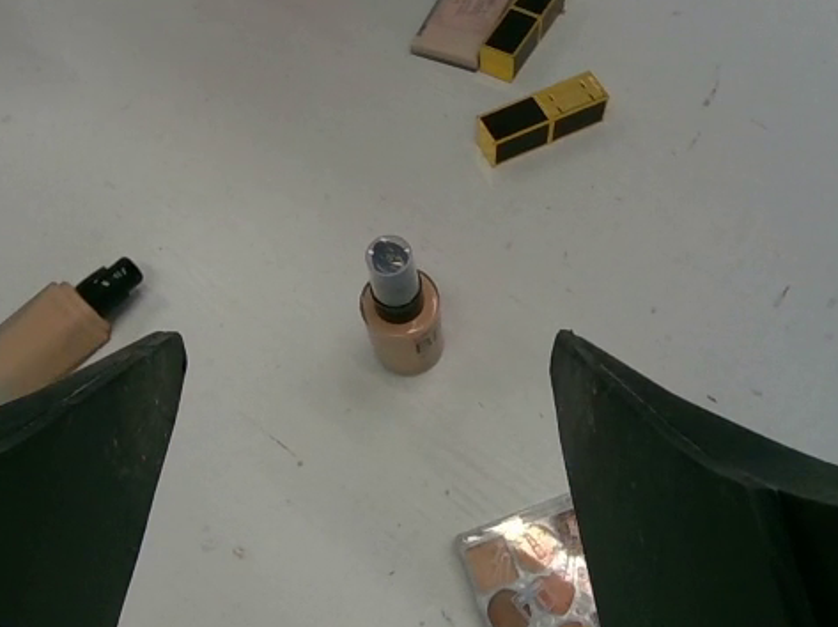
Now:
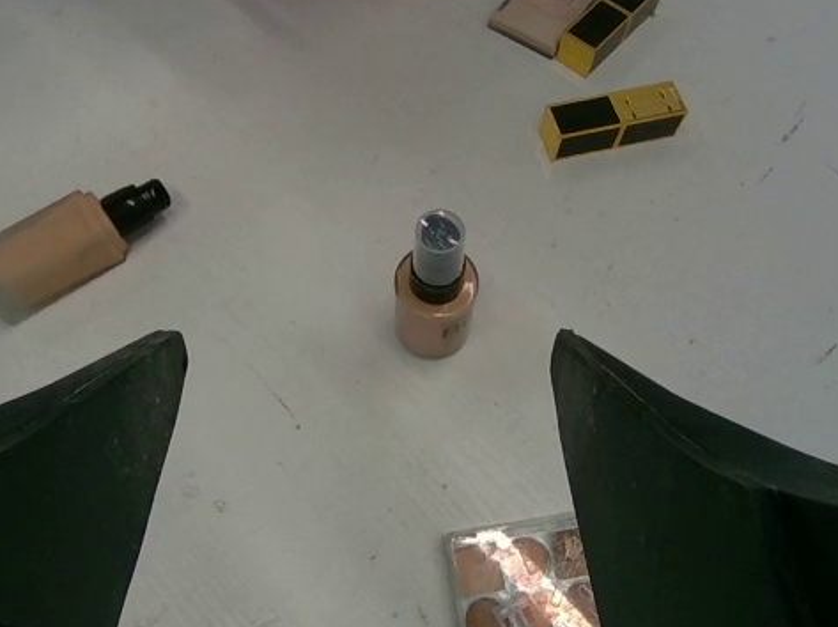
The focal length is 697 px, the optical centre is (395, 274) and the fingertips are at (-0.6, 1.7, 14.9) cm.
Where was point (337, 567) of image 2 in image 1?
[359, 589]
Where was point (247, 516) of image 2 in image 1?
[266, 557]
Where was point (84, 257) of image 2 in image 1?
[69, 344]
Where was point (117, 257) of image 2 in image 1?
[102, 338]
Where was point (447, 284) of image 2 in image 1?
[408, 302]
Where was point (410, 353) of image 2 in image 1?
[391, 373]
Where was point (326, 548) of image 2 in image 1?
[346, 572]
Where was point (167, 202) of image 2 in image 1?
[139, 277]
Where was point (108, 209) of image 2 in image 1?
[85, 294]
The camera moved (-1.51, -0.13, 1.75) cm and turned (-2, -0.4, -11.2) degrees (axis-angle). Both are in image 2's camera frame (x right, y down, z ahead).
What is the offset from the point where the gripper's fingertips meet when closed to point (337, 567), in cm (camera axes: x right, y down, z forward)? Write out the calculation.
In image 1: (359, 589)
Lens distortion: small
With the camera's turn undone = (359, 589) rotated by (2, 0.4, 11.2) degrees = (307, 548)
Parallax in x = 307 - 337 = -30 px
Pixels from centre = 307 - 395 = -88 px
Depth = (focal length × move right - pixels from centre × move ahead) / parallax = (697 × (-1.51) - (-88) × 1.75) / (-30) = (-1052.47 - (-154)) / (-30) = -898.47 / (-30) = 29.9 cm
Right of the camera = (x - centre x) × depth / focal length = (337 - 395) × 29.9 / 697 = -2.5 cm
Down from the camera = (y - centre y) × depth / focal length = (567 - 274) × 29.9 / 697 = 12.6 cm
Offset = (right, down, depth) - fingertips = (-2.5, 12.6, 29.9) - (-0.6, 1.7, 14.9) = (-1.9, 10.9, 15.0) cm
If I closed now, would that point be between the fingertips? no
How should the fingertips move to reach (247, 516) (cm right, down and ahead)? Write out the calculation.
In image 1: (266, 557)
Lens distortion: small
With the camera's turn undone = (266, 557) rotated by (2, 0.4, 11.2) degrees = (223, 499)
Parallax in x = 223 - 247 = -24 px
Pixels from centre = 223 - 395 = -172 px
Depth = (focal length × move right - pixels from centre × move ahead) / parallax = (697 × (-1.51) - (-172) × 1.75) / (-24) = (-1052.47 - (-301)) / (-24) = -751.47 / (-24) = 31.3 cm
Right of the camera = (x - centre x) × depth / focal length = (247 - 395) × 31.3 / 697 = -6.6 cm
Down from the camera = (y - centre y) × depth / focal length = (516 - 274) × 31.3 / 697 = 10.9 cm
Offset = (right, down, depth) - fingertips = (-6.6, 10.9, 31.3) - (-0.6, 1.7, 14.9) = (-6.0, 9.2, 16.4) cm
If I closed now, would that point be between the fingertips? no
